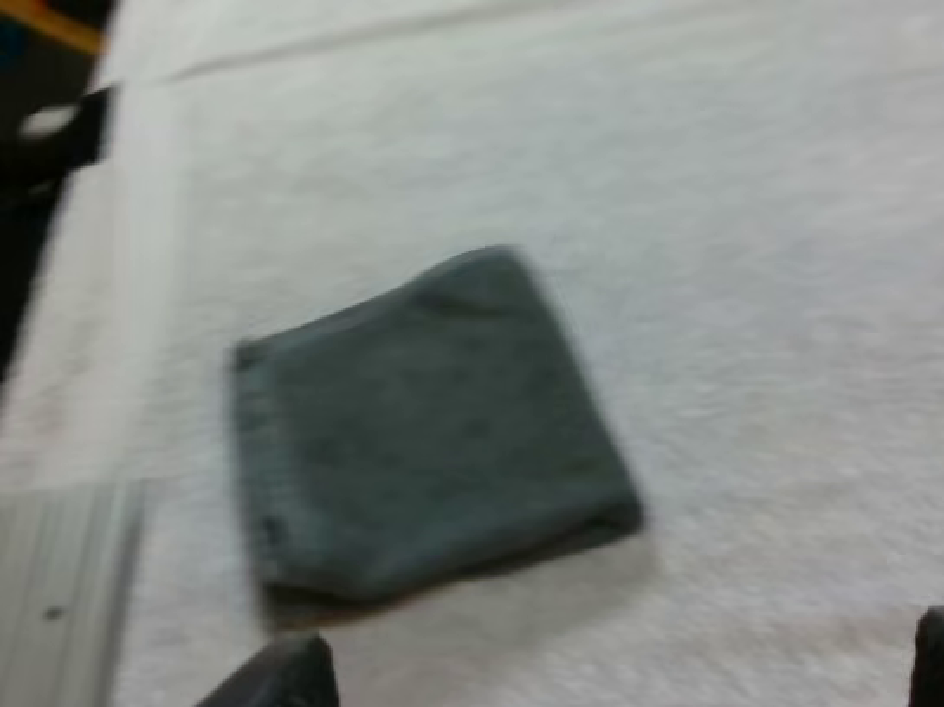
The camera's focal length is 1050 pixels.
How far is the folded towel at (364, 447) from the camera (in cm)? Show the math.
True size ≈ 14.1 cm
Opposite edges: (240, 484), (586, 383)
Size in pixels = √((586 − 240)² + (484 − 383)²) = 360 px
Distance from the camera = focal length × true size ÷ size in pixels = 1050 × 14.1 ÷ 360 = 41.1 cm
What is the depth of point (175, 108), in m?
0.57
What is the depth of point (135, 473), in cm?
43.1
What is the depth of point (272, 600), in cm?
39.1
